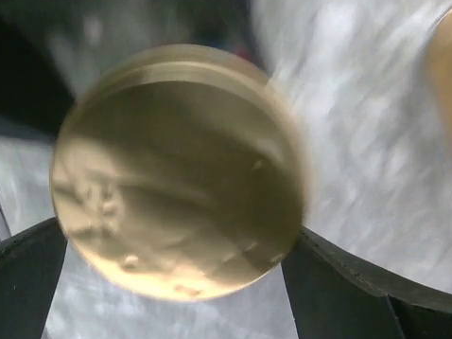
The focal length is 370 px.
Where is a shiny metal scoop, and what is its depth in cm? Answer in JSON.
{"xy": [181, 179], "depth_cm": 11.1}
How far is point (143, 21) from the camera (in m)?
0.156
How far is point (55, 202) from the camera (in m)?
0.120
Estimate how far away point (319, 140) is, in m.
0.173
